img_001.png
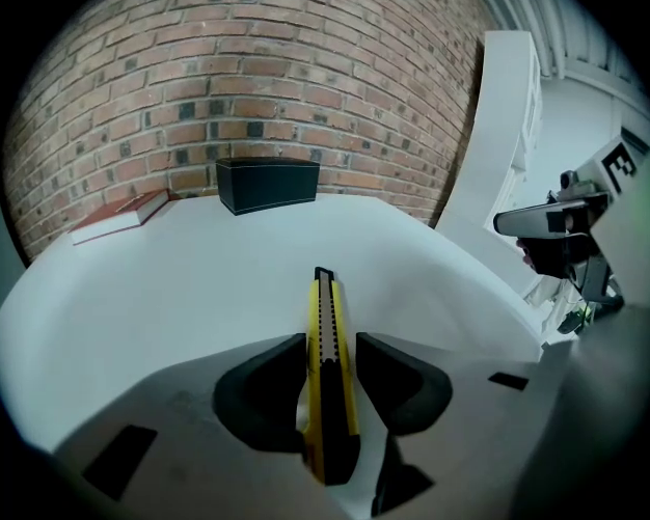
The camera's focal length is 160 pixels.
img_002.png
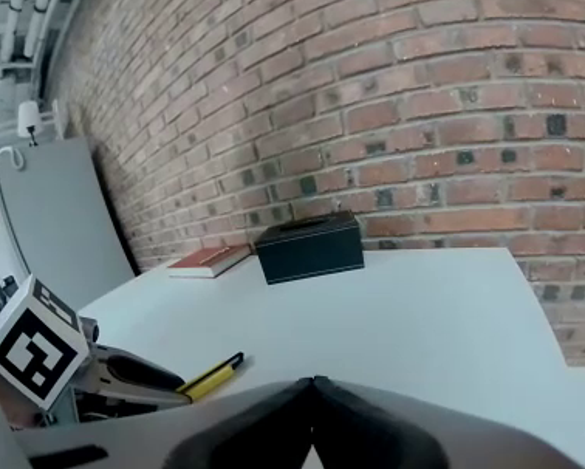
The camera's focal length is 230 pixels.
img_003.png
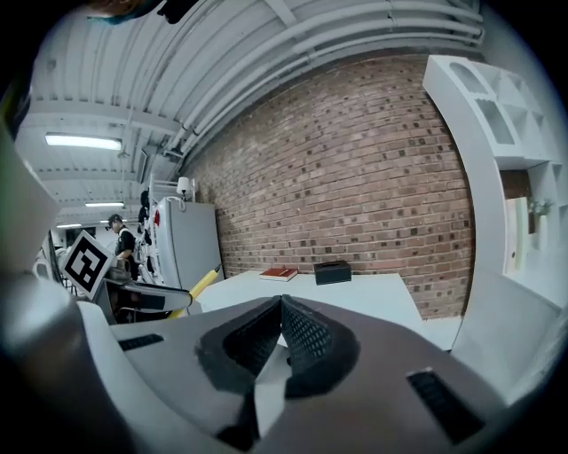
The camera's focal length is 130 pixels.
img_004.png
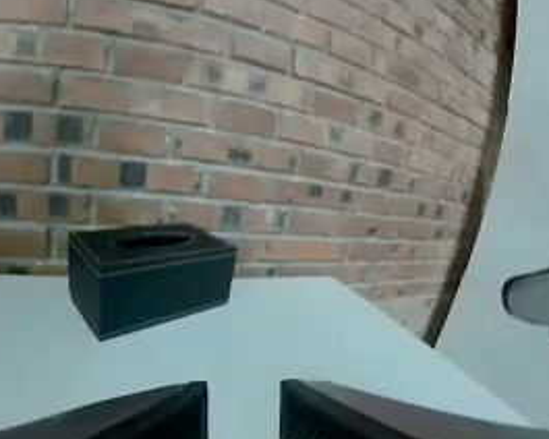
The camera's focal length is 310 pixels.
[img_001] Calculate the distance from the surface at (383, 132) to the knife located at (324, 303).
The segment joining the surface at (383, 132) and the knife located at (324, 303) has a length of 0.600m.
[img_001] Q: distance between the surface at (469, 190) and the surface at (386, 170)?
As the crow flies, the surface at (469, 190) to the surface at (386, 170) is 0.483m.
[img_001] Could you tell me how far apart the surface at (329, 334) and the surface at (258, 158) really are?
The surface at (329, 334) and the surface at (258, 158) sit about 0.362m from each other.
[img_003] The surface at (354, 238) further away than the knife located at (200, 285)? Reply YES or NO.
YES.
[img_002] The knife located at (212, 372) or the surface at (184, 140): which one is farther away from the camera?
As for the knife located at (212, 372) and the surface at (184, 140), the farther away is the surface at (184, 140).
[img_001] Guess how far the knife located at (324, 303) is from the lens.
From where the picture was taken, the knife located at (324, 303) is about 0.122m away.
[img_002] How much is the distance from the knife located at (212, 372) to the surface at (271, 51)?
The 3D distance between the knife located at (212, 372) and the surface at (271, 51) comes to 0.634m.
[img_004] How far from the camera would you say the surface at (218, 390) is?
Measured from the camera, the surface at (218, 390) is 0.287m away.
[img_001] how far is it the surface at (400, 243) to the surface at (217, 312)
The surface at (400, 243) and the surface at (217, 312) sit about 0.285m from each other.
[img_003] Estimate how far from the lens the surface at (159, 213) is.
The range from the camera to the surface at (159, 213) is 1.016m.
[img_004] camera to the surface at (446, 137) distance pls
The distance between the camera and the surface at (446, 137) comes out to 0.776m.
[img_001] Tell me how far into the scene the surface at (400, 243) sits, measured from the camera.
From the lens, the surface at (400, 243) is about 0.267m away.
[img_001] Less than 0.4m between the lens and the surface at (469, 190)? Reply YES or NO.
NO.
